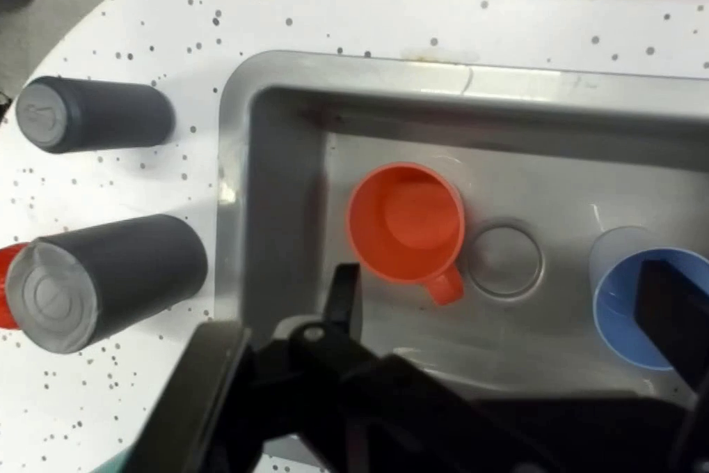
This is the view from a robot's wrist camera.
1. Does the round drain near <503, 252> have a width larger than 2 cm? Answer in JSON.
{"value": true}
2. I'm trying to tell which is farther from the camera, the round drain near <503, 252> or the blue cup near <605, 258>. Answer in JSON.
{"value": "round drain"}
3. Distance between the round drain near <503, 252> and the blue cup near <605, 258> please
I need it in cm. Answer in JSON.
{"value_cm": 6.6}
